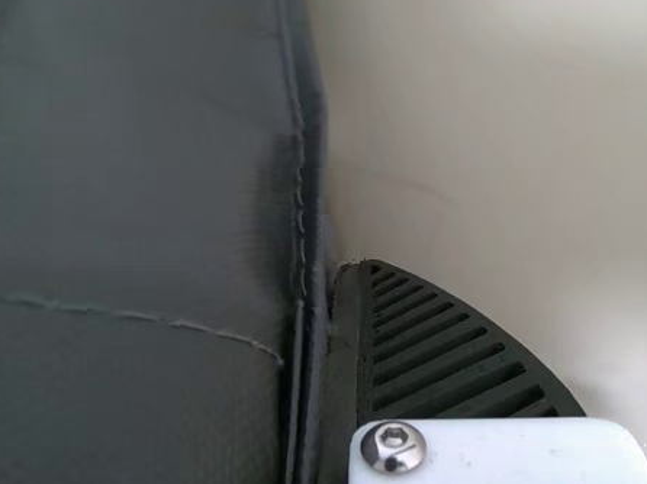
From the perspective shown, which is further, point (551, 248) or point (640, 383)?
point (551, 248)

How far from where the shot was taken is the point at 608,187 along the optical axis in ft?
0.522

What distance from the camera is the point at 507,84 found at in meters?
0.191

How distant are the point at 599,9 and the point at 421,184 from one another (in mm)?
82

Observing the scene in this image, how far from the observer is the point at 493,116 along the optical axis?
19.2 centimetres

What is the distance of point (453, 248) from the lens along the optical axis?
0.193m

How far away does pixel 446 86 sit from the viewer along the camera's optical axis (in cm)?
21.0

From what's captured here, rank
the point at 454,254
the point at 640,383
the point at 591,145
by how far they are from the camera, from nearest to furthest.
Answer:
the point at 640,383 → the point at 591,145 → the point at 454,254

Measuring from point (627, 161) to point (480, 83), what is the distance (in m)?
0.062

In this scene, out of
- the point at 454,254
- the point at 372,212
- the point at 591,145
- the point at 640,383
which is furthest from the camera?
the point at 372,212

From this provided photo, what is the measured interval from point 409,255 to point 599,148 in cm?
7.3

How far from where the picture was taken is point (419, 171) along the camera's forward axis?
0.210m

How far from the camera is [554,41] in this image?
18.1cm

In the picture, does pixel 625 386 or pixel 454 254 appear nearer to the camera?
pixel 625 386

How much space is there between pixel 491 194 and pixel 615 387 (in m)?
0.071

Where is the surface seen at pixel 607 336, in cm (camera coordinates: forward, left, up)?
(15.1, -7.8, -2.6)

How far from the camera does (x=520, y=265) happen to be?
0.571ft

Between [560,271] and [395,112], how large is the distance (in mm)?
96

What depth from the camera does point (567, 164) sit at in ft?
0.556

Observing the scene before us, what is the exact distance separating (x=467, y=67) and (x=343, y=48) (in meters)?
0.072

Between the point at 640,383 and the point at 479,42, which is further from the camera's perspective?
the point at 479,42

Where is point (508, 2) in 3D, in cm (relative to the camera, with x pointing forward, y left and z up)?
(19.8, -6.6, 8.6)

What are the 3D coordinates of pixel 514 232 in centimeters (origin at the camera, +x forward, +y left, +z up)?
(17.8, -6.1, 0.3)
